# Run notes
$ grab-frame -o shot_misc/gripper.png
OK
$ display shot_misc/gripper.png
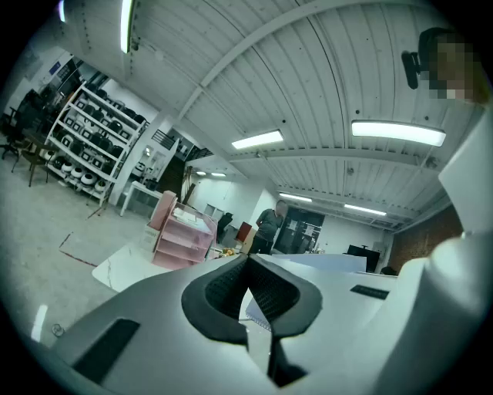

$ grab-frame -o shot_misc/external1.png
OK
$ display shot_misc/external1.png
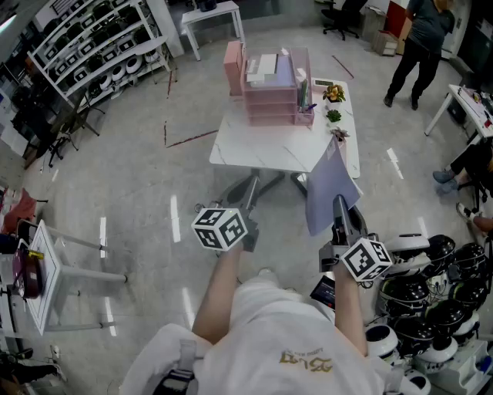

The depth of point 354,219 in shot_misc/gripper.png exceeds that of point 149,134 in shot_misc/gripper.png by 4.5 ft.
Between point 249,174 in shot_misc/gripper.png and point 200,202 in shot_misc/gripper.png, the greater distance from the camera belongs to point 200,202 in shot_misc/gripper.png.
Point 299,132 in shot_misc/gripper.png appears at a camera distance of 6.1 ft.
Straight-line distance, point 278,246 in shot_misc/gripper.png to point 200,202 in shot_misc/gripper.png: 14.8 ft.
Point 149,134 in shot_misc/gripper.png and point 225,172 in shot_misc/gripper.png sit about 11.0 ft from each other.
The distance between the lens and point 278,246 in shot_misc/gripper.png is 16.3 ft.
